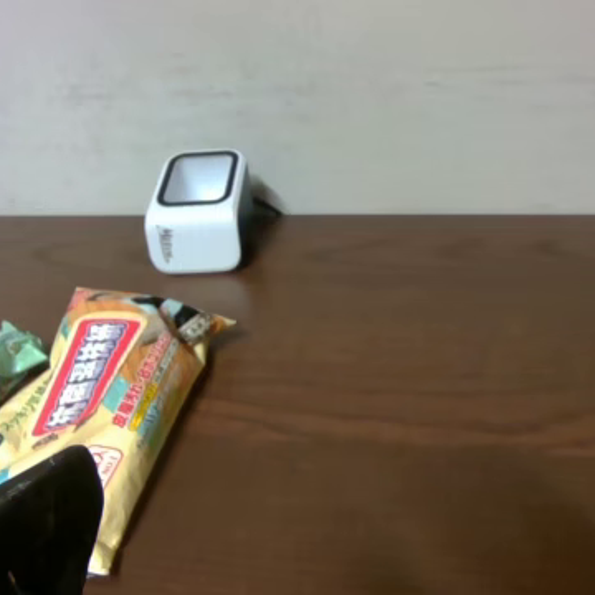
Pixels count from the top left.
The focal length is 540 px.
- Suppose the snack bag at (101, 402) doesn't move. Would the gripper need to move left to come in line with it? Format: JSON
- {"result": true}
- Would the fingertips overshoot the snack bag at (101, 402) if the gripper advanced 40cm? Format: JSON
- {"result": true}
